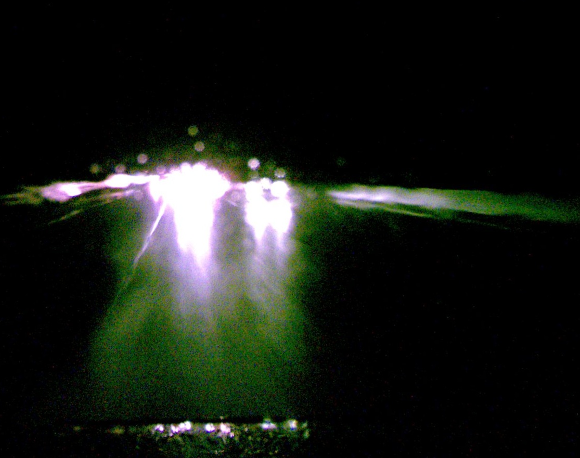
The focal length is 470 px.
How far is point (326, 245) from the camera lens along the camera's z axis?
1121cm

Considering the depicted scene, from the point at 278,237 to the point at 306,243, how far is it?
3.78 ft

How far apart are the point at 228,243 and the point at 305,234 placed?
8.01 ft

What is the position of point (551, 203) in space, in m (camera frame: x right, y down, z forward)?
(5.62, -0.64, 12.22)

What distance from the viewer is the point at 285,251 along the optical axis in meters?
10.4

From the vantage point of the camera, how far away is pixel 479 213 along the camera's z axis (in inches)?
572

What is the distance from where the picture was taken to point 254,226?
582 inches

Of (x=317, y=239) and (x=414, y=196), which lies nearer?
(x=317, y=239)

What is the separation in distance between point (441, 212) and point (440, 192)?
702mm

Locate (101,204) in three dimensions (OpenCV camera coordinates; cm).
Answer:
(-1115, -137, 2691)

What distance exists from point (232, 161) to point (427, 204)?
1438cm

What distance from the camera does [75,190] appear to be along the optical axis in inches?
1324

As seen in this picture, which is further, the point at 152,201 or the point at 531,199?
the point at 152,201

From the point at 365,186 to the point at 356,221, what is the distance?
22.9 feet

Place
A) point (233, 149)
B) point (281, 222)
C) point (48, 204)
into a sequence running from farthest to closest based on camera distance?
point (48, 204), point (281, 222), point (233, 149)

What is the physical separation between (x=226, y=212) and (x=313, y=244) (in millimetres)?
9318

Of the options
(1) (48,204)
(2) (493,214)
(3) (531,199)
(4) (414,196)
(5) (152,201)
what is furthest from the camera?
(5) (152,201)

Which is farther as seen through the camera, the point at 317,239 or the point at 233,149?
the point at 317,239

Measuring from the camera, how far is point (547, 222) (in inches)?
482

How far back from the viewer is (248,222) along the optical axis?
16.2m

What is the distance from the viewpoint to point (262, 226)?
14774 millimetres

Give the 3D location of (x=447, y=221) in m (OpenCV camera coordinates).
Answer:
(4.57, -0.27, 15.83)

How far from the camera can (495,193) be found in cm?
1512
